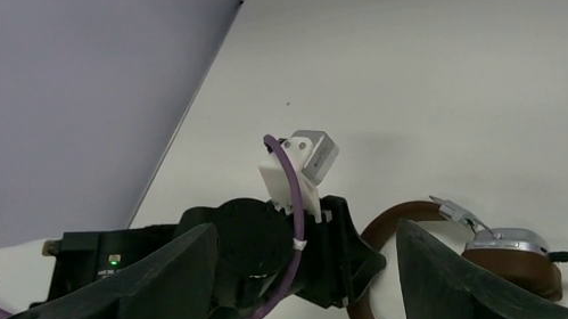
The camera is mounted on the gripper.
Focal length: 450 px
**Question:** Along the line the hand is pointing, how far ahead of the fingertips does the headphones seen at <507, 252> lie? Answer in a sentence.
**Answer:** Ignoring sideways offset, the headphones seen at <507, 252> are ahead of the fingertips along the approach axis by 0.089 m.

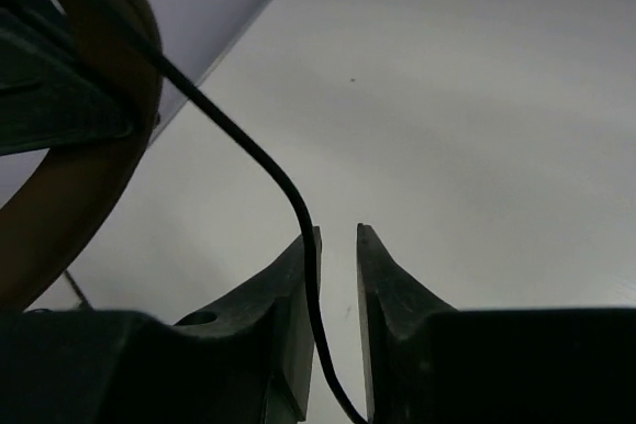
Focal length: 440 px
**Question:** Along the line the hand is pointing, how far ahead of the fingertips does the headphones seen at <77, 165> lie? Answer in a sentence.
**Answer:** Ignoring sideways offset, the headphones seen at <77, 165> are ahead of the fingertips along the approach axis by 0.028 m.

